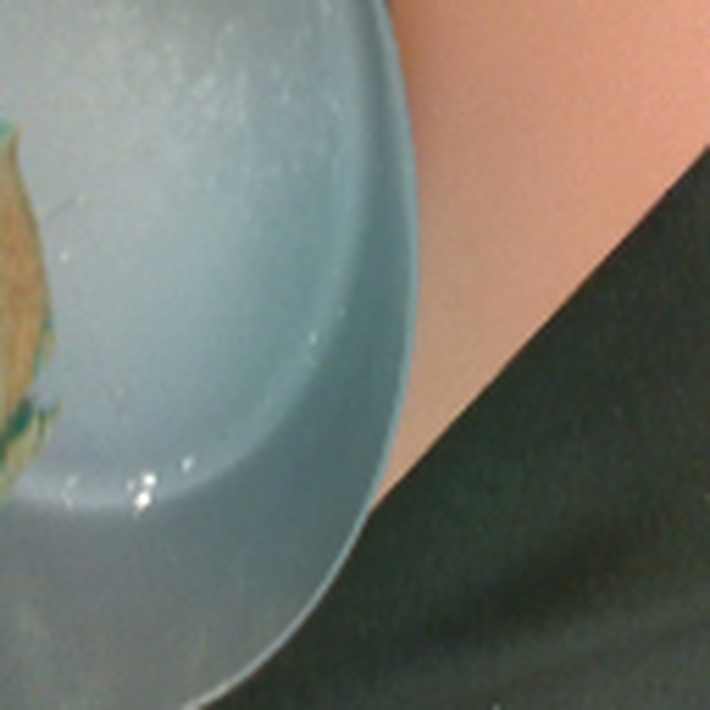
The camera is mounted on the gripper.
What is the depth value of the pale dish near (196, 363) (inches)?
Approximately 5.8 inches.

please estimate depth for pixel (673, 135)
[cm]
About 13.3 centimeters from the camera.

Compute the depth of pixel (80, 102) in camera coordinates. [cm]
The camera is 12.7 centimeters from pixel (80, 102).

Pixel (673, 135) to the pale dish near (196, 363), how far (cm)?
approx 10.3 centimeters

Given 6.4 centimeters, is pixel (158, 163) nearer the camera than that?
no

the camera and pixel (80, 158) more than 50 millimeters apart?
yes

